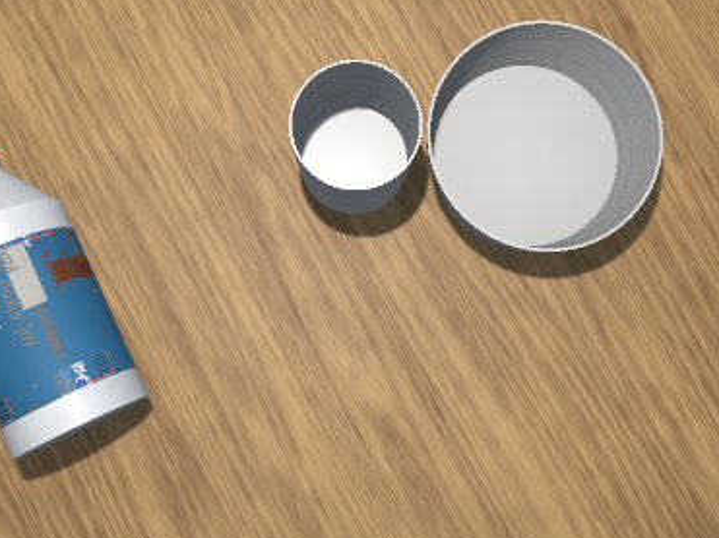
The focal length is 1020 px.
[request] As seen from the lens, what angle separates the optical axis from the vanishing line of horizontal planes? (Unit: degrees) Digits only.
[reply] 86
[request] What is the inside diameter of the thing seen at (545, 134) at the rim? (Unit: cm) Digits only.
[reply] 11
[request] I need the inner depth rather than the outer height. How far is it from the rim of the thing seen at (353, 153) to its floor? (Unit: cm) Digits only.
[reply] 9
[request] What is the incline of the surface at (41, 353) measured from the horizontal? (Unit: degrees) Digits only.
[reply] 9
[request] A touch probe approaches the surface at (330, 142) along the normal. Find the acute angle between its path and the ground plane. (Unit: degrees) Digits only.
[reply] 90
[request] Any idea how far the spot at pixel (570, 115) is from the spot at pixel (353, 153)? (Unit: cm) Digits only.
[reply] 12
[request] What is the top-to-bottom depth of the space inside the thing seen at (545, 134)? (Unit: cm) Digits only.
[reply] 6
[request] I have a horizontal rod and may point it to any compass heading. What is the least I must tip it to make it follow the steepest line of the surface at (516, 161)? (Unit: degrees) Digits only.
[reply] 0
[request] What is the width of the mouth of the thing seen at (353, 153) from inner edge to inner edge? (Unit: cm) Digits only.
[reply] 6
